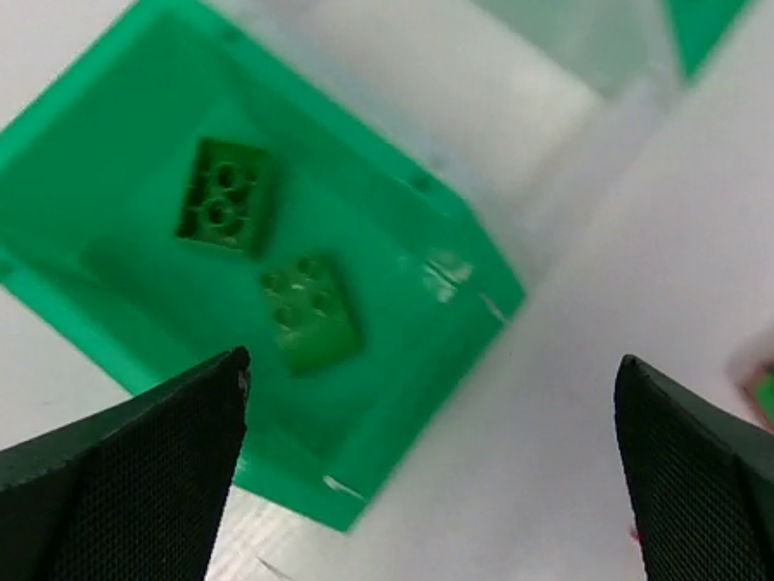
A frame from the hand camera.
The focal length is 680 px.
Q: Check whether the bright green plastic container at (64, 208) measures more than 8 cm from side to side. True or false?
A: true
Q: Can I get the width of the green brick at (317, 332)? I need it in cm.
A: The green brick at (317, 332): about 3.0 cm.
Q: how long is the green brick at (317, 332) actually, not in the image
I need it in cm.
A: 4.5 cm.
